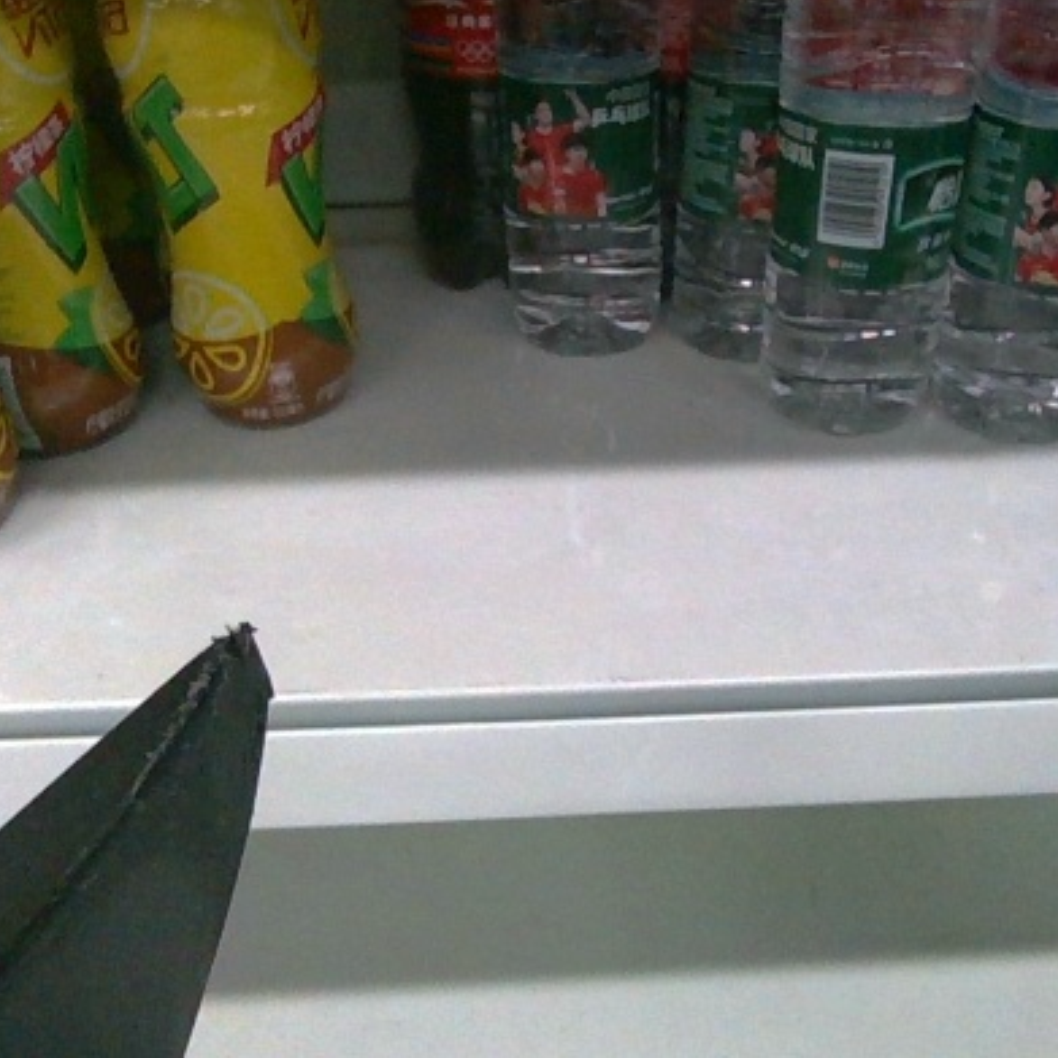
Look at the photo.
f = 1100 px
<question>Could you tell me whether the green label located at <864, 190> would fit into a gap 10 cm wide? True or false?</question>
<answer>true</answer>
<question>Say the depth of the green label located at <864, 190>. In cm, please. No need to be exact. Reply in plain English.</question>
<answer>The depth at the green label located at <864, 190> is 36 cm.</answer>
